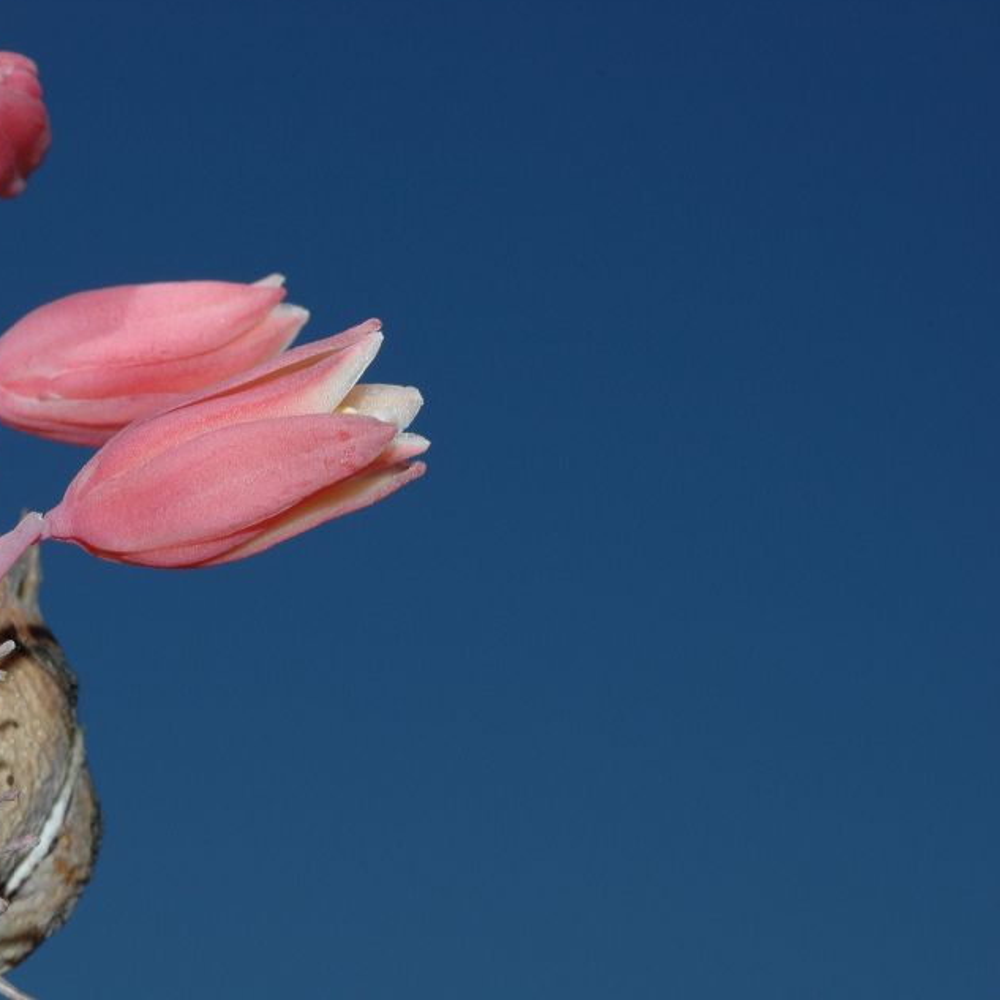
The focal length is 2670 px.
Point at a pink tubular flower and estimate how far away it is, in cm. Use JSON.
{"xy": [247, 462], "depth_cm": 18.7}
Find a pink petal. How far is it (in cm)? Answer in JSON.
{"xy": [220, 481], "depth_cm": 18.7}
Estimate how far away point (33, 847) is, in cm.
23.3
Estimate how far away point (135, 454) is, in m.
0.191
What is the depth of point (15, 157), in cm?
22.6
